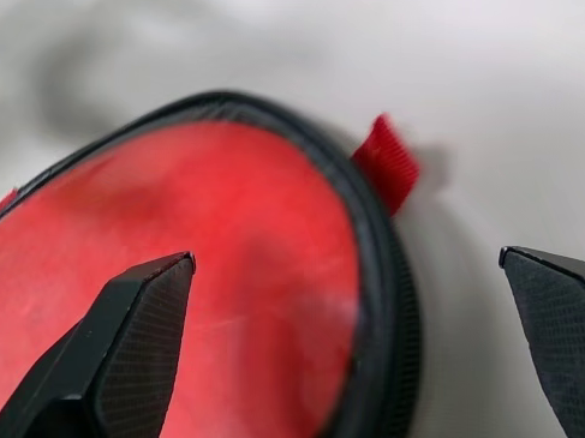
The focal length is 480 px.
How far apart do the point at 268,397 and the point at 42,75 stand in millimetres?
271

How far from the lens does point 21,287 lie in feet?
0.519

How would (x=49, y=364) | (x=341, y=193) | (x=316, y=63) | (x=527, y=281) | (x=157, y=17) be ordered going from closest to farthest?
1. (x=49, y=364)
2. (x=527, y=281)
3. (x=341, y=193)
4. (x=316, y=63)
5. (x=157, y=17)

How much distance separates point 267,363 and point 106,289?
0.048 meters

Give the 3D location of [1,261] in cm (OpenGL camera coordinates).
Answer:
(-10.8, -1.6, -17.6)

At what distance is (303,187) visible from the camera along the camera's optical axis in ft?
0.440

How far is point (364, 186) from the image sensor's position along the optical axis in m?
0.128

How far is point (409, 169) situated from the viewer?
14.1 cm

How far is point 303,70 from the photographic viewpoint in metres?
0.200

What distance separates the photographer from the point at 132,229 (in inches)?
5.95

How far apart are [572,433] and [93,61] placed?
288 mm

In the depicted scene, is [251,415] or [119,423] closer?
[119,423]

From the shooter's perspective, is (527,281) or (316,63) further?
(316,63)

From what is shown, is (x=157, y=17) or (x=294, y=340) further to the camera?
(x=157, y=17)

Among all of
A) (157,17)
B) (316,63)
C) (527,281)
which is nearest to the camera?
(527,281)

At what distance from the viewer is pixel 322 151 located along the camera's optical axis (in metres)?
0.140

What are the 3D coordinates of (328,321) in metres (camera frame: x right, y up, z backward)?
(0.008, -0.024, -0.110)

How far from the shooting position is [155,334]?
0.078 m

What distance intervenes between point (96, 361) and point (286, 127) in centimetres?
10.5

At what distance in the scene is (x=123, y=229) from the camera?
0.154 m

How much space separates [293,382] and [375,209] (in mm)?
47

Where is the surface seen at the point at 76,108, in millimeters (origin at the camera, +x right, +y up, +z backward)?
(-118, 60, -260)
